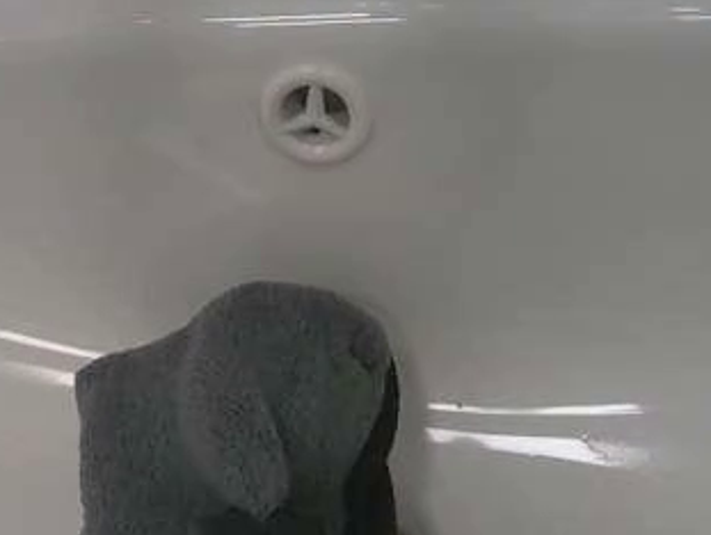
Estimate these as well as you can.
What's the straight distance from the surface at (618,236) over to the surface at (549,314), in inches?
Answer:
about 1.2 inches
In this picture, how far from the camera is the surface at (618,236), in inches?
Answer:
about 9.5 inches
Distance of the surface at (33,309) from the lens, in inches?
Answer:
about 11.0 inches
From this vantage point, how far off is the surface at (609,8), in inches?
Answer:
about 8.4 inches
